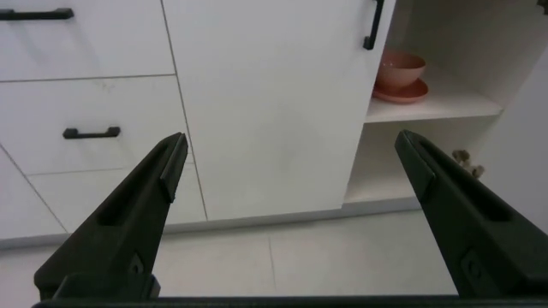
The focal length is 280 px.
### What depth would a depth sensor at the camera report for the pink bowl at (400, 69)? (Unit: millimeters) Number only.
685

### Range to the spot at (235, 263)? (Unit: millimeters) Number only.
791

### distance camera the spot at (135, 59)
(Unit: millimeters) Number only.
486

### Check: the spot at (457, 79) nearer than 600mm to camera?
no

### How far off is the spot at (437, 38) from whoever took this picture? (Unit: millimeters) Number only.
877

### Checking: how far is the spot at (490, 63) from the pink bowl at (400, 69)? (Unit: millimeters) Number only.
247

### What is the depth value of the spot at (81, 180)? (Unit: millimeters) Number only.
636

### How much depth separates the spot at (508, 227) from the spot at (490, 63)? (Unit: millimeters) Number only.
636

